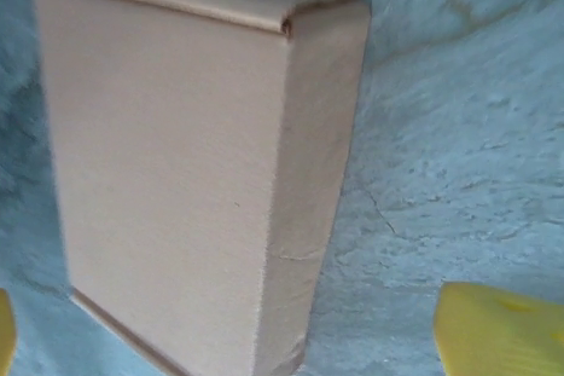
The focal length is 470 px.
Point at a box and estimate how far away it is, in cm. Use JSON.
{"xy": [201, 88], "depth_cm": 12.6}
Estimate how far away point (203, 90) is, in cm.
12.6
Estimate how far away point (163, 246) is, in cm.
16.1
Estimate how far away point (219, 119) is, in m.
0.13
